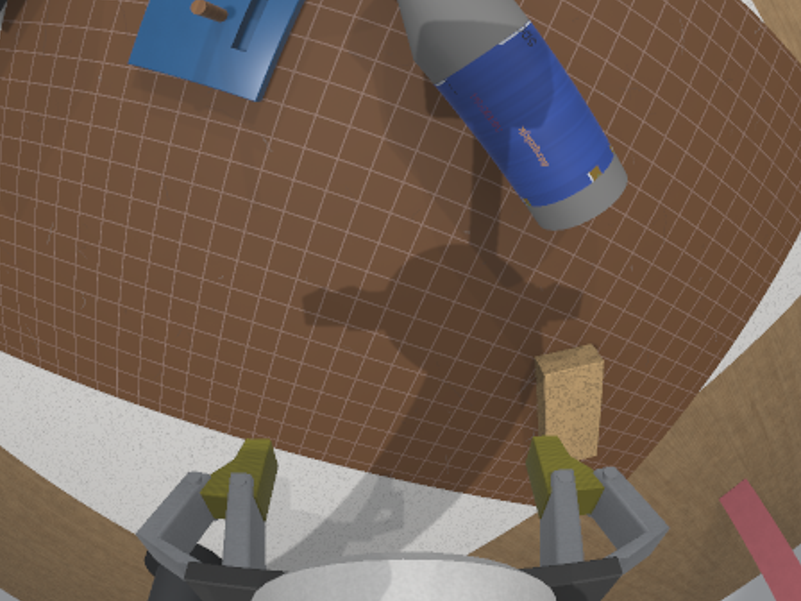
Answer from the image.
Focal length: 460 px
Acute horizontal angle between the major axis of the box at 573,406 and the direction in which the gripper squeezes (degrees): 78°
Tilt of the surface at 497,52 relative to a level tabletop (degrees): 1°
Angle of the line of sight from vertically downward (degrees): 27°
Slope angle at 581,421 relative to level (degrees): 0°
